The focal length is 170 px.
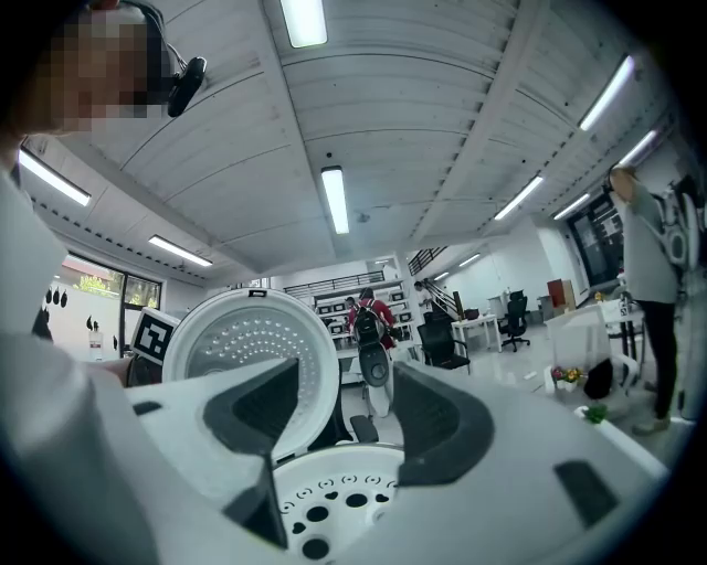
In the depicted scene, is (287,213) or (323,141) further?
(287,213)

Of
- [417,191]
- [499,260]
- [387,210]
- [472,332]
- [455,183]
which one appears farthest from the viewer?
[472,332]

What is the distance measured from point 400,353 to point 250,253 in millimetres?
3290

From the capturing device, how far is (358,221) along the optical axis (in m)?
2.225

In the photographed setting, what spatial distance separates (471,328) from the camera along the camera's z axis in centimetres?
409.7

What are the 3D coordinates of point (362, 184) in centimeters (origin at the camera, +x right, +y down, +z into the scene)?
(24.2, -126.8, 200.2)

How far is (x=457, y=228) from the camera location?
3453 mm

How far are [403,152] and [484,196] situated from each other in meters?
2.074

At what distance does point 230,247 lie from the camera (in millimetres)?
2750

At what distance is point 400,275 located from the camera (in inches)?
138.73

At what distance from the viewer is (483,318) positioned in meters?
2.577

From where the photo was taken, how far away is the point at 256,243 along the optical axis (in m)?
2.842

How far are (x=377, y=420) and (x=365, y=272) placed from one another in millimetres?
3643

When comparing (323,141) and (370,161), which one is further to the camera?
(370,161)

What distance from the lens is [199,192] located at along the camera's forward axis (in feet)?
4.842

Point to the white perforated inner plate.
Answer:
[331,497]

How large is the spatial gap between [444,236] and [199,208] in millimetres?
4772

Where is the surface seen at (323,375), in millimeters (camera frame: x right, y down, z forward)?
(-39, 174, 282)
